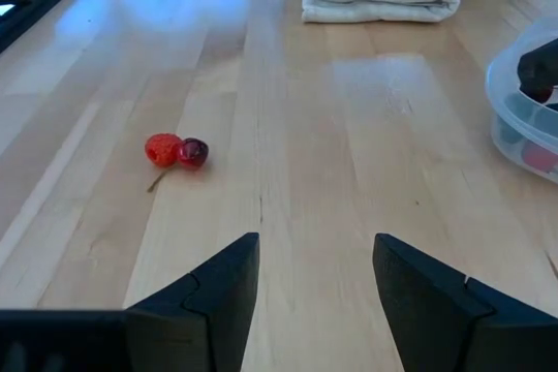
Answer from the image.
- Would a 2.5in advance of the TCP along its approach vector fall short of the red raspberry located at [164, 143]? Answer yes or no.
= Yes
- Side offset from my fingertips to the red raspberry located at [164, 143]? I need it in inches.
= 3.9 to the left
- In the tool frame, what's the up-or-down component of the offset to the red raspberry located at [164, 143] from the tool axis? I need it in inches.
= 0.2 up
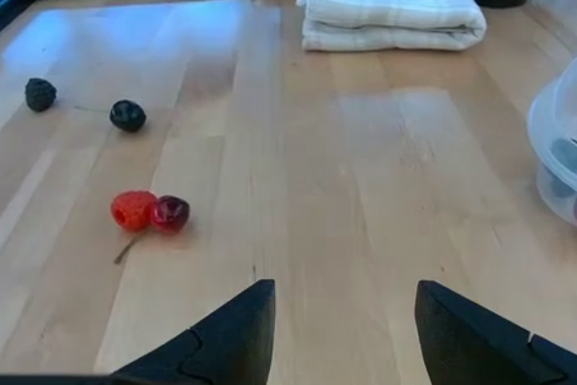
- Would a 16in advance of the TCP along its approach vector fall short of the blackberry located at [40, 89]? Answer yes or no.
= No
- Side offset from my fingertips to the blackberry located at [40, 89]? I need it in inches.
= 9.4 to the left
- In the tool frame, what's the up-or-down component of the offset to the blackberry located at [40, 89] from the tool axis? I need it in inches.
= 1.8 up
